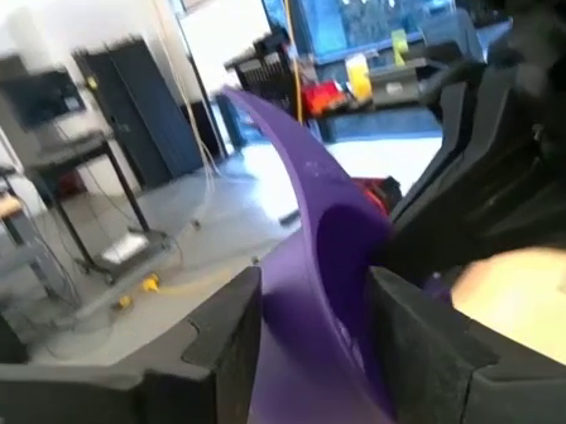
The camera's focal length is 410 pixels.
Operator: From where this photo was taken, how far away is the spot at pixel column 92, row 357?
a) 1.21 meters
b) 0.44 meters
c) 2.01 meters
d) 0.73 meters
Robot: c)
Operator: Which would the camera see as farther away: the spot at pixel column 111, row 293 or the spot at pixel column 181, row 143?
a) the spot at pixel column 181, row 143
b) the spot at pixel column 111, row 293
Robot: a)
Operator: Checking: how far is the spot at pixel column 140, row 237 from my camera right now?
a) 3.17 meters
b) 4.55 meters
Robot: a)
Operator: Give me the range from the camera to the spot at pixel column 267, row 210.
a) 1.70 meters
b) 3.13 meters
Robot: b)
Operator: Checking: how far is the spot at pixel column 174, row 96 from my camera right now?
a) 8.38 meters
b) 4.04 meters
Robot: b)
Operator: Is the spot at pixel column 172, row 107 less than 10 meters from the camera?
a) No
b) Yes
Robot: b)
